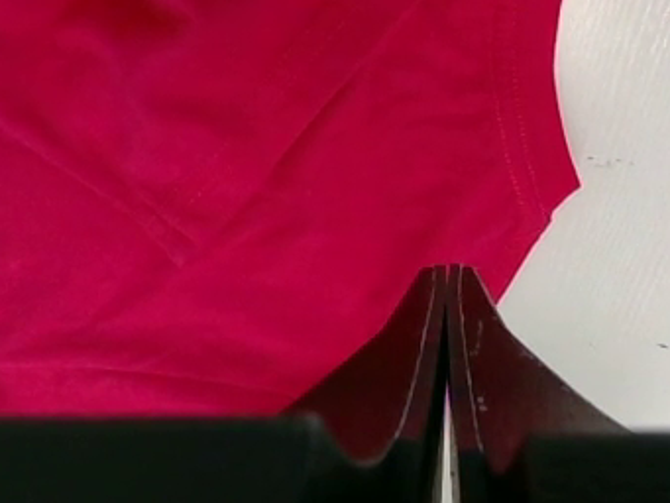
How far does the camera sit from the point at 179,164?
0.289 meters

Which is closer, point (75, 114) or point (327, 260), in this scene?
point (75, 114)

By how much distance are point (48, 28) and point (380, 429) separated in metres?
0.234

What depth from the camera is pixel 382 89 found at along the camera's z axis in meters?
0.282

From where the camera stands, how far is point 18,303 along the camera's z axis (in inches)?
12.70

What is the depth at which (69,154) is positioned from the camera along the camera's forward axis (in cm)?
29.0

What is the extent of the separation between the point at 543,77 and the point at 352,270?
4.33 inches

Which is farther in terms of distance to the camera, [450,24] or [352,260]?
[352,260]

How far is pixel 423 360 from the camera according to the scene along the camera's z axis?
0.098m

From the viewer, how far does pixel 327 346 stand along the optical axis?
1.115ft

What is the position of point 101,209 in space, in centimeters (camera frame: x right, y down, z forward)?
(-8.7, -1.7, 30.5)

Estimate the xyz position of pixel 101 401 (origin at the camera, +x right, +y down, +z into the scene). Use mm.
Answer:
(-97, 63, 348)

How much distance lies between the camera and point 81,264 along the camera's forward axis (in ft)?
1.038

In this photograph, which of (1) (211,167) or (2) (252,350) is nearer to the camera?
(1) (211,167)

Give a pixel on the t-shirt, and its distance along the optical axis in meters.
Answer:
(217, 63), 0.270 meters

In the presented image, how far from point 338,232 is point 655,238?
14.1 centimetres

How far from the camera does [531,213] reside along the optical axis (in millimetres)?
306

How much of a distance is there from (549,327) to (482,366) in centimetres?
26.6
